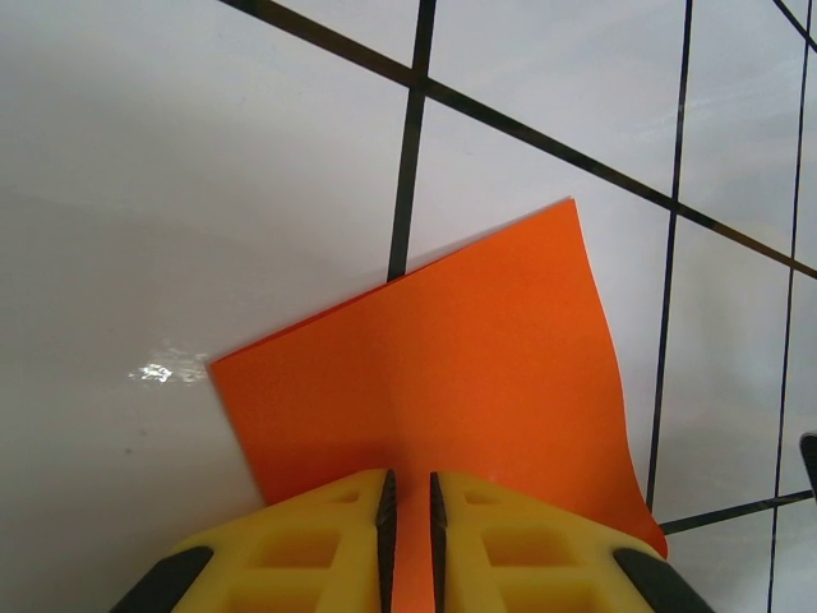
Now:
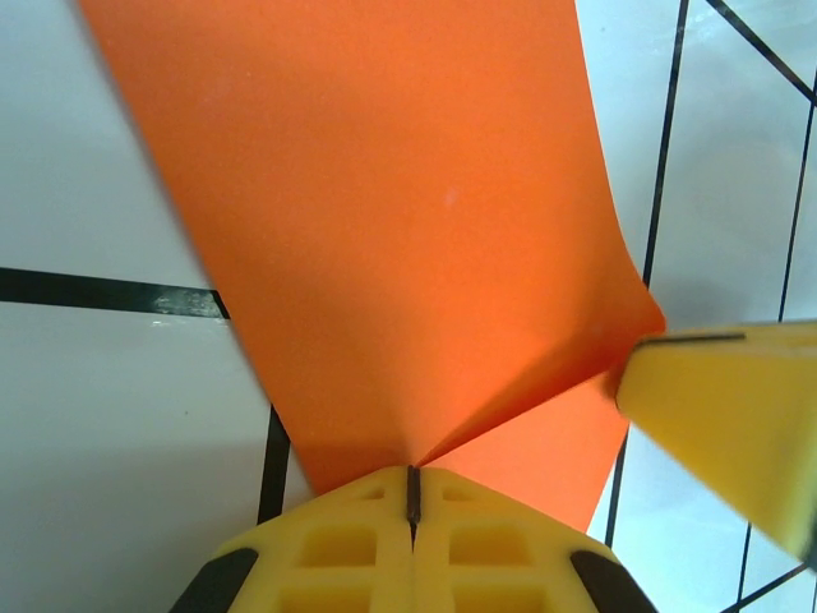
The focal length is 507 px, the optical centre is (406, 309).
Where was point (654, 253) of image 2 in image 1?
[657, 449]
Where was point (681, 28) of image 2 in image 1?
[670, 250]
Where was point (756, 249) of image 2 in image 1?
[750, 412]
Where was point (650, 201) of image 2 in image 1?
[652, 405]
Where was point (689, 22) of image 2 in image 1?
[677, 242]
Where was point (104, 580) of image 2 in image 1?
out of view
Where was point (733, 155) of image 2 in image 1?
[723, 338]
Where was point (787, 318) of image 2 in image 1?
[784, 464]
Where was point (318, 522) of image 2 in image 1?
on the gripper
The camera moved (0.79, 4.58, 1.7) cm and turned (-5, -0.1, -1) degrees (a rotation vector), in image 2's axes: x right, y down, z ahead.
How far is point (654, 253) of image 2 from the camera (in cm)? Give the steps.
Same point in image 1: (657, 449)
Lens distortion: small
Without the rotation = (657, 449) rotated by (5, 0.1, 1) degrees = (651, 407)
Parallax in y = 407 - 253 = 154 px
Pixels from centre = 407 - 309 = 98 px
Depth = (focal length · move down - pixels from centre · move ahead) / parallax = (507 · 4.58 - 98 · 1.7) / 154 = (2322.06 - 166.6) / 154 = 2155.46 / 154 = 14.0 cm
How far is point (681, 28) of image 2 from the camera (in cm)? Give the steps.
Same point in image 1: (670, 250)
Lens distortion: small
Without the rotation = (670, 250) rotated by (5, 0.1, 1) degrees = (676, 209)
Parallax in y = 209 - 28 = 181 px
Pixels from centre = 209 - 309 = -100 px
Depth = (focal length · move down - pixels from centre · move ahead) / parallax = (507 · 4.58 - (-100) · 1.7) / 181 = (2322.06 - (-170)) / 181 = 2492.06 / 181 = 13.8 cm
